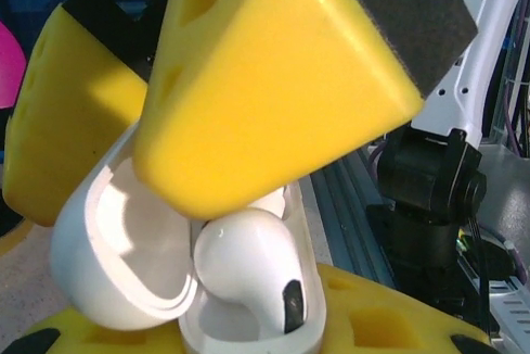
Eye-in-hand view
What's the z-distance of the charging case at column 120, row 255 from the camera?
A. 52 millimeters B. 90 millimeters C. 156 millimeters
A
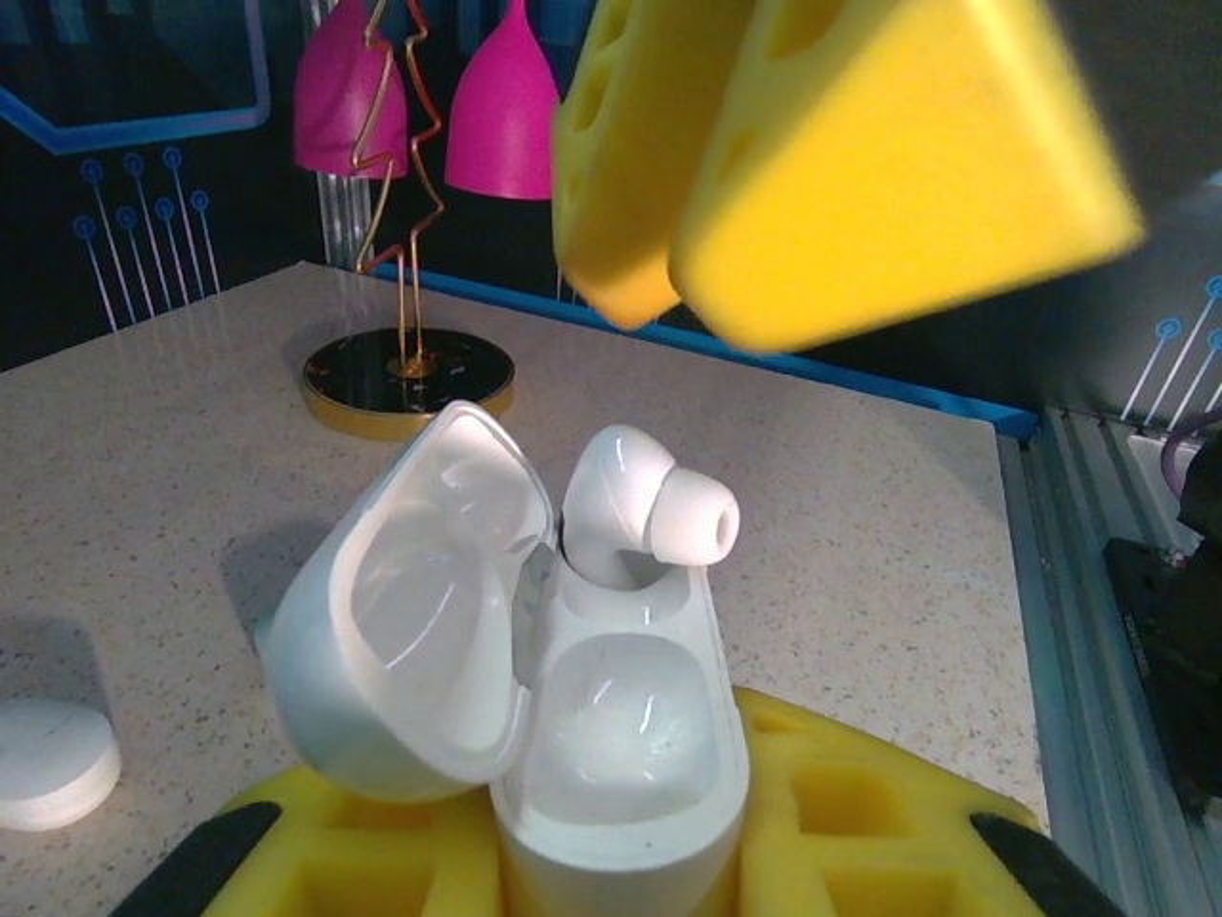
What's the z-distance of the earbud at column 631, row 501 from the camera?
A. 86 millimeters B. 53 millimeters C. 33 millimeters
A
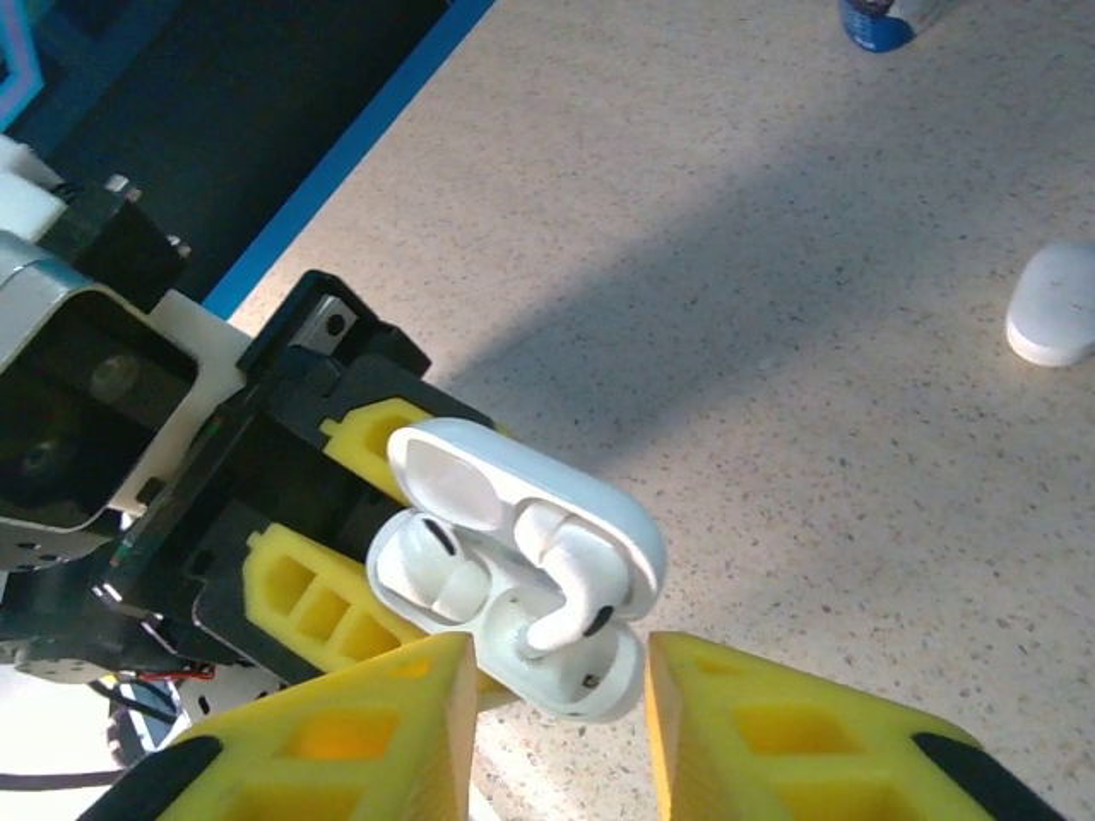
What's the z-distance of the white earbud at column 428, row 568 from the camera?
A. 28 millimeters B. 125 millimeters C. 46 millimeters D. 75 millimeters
B
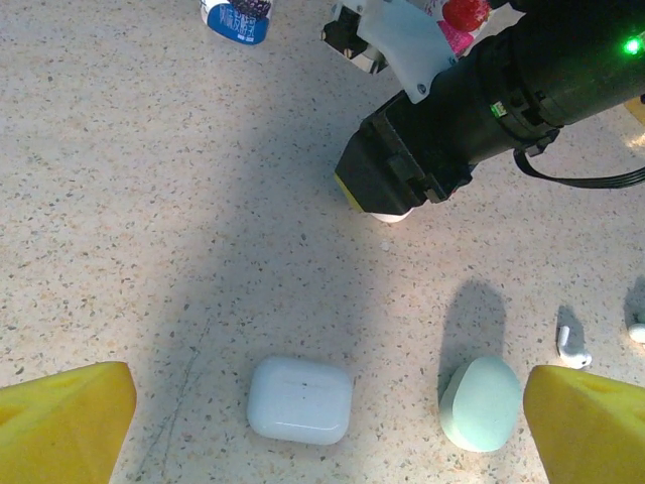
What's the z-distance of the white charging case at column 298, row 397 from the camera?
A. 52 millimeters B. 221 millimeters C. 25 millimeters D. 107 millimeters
B
